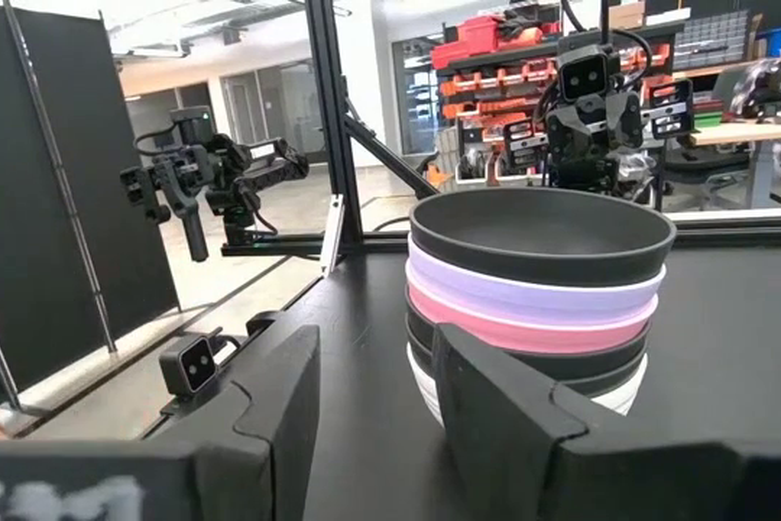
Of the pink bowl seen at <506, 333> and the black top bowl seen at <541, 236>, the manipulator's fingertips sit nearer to the pink bowl.
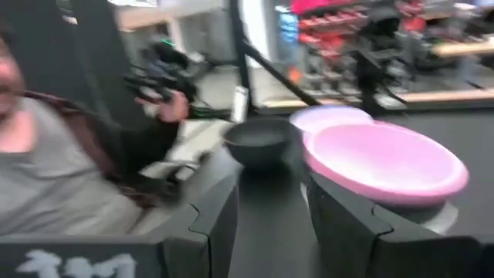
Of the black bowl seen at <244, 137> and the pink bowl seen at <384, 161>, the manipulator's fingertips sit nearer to the pink bowl.
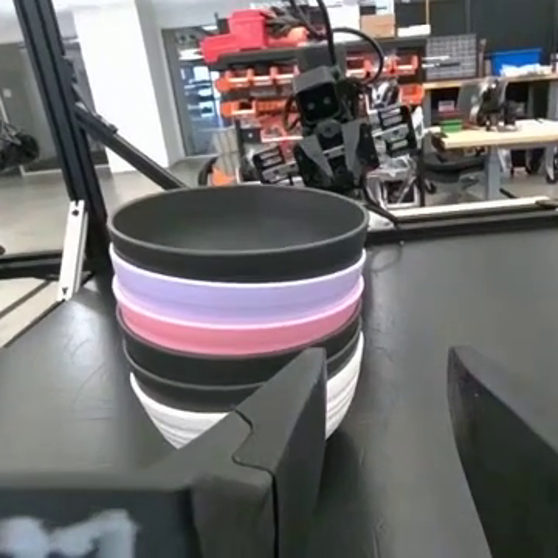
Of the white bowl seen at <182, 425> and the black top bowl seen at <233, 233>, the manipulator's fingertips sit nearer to the white bowl.
